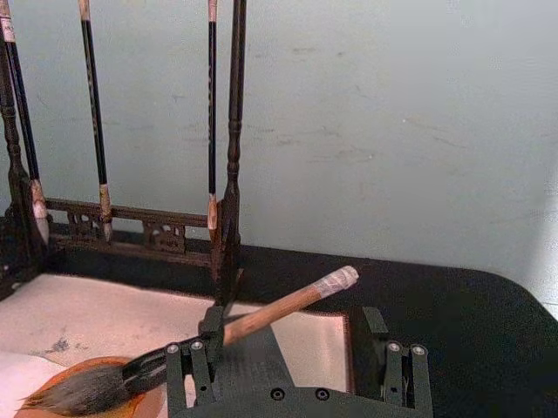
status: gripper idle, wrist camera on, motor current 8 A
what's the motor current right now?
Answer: 8 A
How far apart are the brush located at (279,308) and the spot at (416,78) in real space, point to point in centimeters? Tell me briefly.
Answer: 34.8 cm
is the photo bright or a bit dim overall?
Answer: a bit dim
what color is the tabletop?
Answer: black
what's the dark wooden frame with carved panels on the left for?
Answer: hanging brushes
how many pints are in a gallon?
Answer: 8 pints
